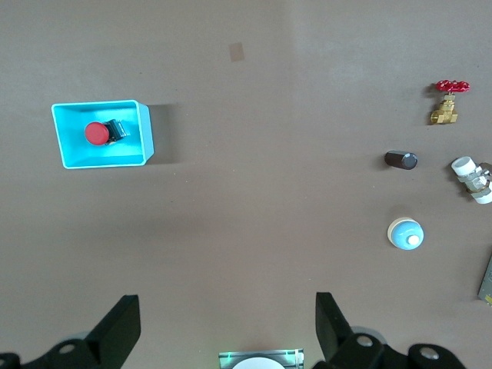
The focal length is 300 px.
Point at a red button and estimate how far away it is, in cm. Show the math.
Pixel: (96, 131)
Edge pixels: (84, 133), (108, 133)
Size in pixels = 108 − 84 = 24 px
Actual size ≈ 3.9 cm
Depth = focal length × actual size ÷ size in pixels = 300 × 3.9 ÷ 24 = 48.8 cm
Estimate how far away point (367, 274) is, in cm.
63.2
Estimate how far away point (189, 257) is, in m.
0.626
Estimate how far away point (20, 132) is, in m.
0.563
